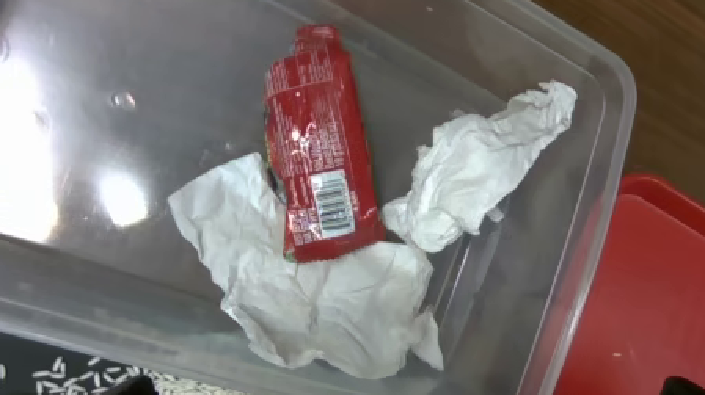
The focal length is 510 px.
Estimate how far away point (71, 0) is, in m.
0.244
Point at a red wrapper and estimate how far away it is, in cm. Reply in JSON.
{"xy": [314, 135], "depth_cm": 24.9}
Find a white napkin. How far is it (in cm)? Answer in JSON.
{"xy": [328, 309], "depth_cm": 26.0}
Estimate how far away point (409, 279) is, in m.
0.275
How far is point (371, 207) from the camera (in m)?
0.256
